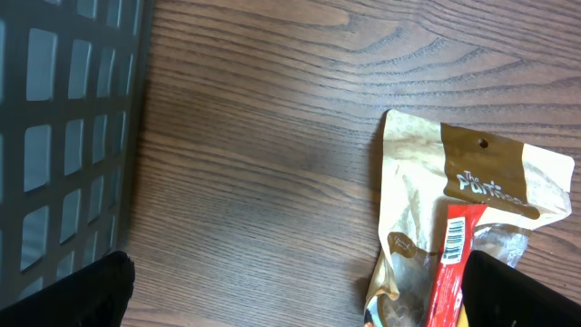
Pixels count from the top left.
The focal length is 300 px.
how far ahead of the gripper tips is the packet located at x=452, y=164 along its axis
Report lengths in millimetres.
119 mm
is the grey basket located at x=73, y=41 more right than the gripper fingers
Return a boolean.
False
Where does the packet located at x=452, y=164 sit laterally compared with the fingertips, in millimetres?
Right: 116 mm
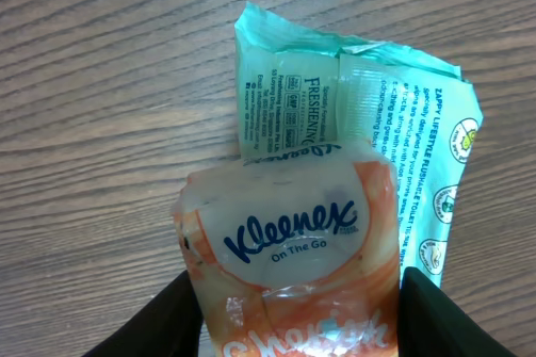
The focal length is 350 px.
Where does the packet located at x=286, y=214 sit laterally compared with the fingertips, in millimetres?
Left: 1 mm
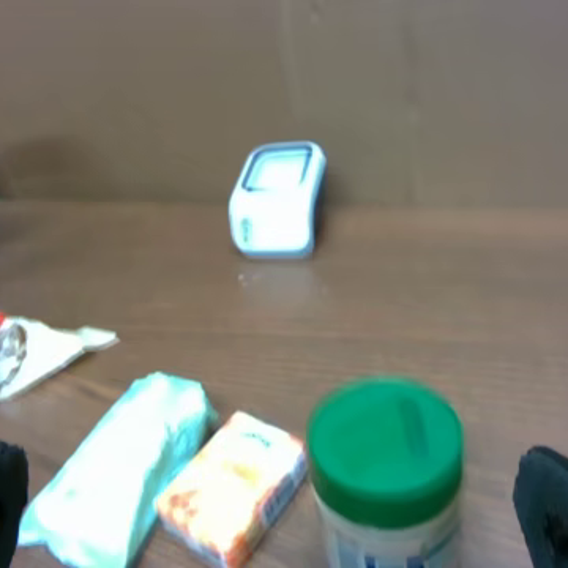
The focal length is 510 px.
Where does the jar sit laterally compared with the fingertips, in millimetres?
Right: 45 mm
